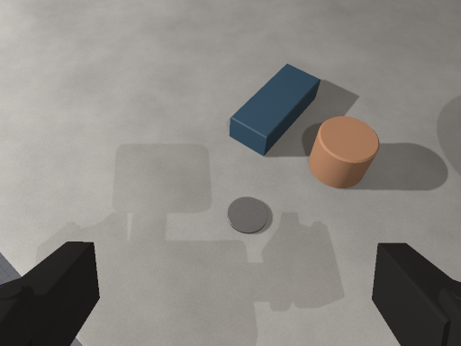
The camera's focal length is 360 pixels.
The alignment correction needed for the cylinder in the end effector's frame is 2.3 inches right and 0.6 inches up.
The coin lies roughly 3.8 inches from the fingertips.
For the jaws to reach point (131, 64), they need to travel 3.1 inches left, 2.4 inches up and 7.5 inches forward.
For alignment with the block, the direction of travel is right.
Measured in the wrist cam image, the block's vertical distance from the end effector's aim line is 1.3 inches up.
